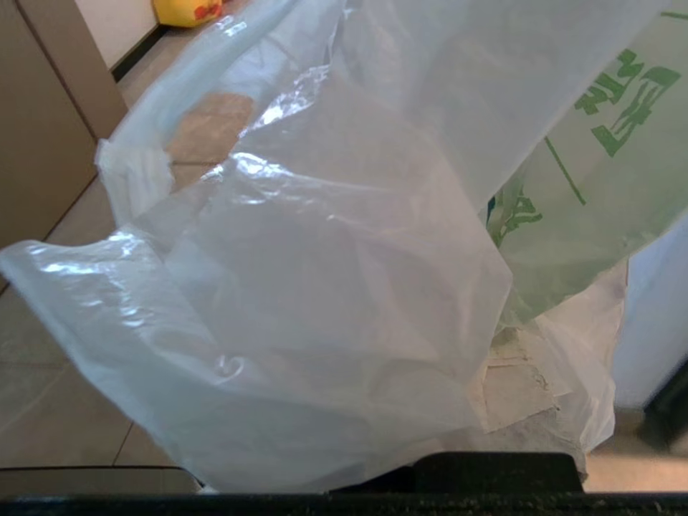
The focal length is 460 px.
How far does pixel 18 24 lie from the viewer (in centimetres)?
106.3

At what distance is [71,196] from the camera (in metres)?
1.21

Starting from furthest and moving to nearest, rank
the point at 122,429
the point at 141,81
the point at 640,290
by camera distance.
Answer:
the point at 141,81, the point at 122,429, the point at 640,290

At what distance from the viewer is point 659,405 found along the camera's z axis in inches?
24.25

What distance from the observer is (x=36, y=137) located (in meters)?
1.11

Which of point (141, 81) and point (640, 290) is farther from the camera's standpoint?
point (141, 81)

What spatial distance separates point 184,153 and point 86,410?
0.75 m

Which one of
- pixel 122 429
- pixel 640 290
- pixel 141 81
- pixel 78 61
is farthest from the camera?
pixel 141 81

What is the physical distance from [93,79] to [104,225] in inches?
18.03

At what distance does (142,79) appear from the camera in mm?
1670

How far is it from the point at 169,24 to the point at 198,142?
883 millimetres

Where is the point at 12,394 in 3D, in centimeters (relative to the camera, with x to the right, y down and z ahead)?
(-58.0, 24.0, 86.3)

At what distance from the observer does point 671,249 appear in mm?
429

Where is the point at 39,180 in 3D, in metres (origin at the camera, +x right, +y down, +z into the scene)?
(-0.693, -0.178, 1.120)

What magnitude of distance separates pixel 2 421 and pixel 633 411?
1.02 metres

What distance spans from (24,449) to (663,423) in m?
0.99

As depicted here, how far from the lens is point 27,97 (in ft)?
3.55

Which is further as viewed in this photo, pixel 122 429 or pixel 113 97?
pixel 113 97

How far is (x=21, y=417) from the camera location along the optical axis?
830 mm

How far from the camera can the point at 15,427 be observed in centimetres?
81.9

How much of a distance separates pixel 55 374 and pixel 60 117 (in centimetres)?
64.2

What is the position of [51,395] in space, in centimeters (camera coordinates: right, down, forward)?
(-50.9, 24.1, 85.3)
